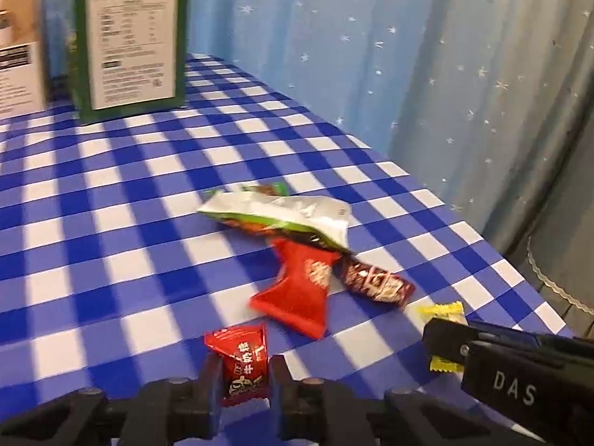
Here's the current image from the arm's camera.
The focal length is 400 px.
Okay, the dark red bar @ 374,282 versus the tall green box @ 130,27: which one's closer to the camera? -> Should be the dark red bar.
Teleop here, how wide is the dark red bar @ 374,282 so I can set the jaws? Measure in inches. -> About 0.9 in, judging by the image.
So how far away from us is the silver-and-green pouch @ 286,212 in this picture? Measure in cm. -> Around 28.2 cm.
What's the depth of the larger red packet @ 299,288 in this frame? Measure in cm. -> I'd estimate 23.3 cm.
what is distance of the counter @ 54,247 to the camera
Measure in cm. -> Somewhere near 26.3 cm.
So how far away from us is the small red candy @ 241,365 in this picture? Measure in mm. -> The camera is 147 mm from the small red candy @ 241,365.
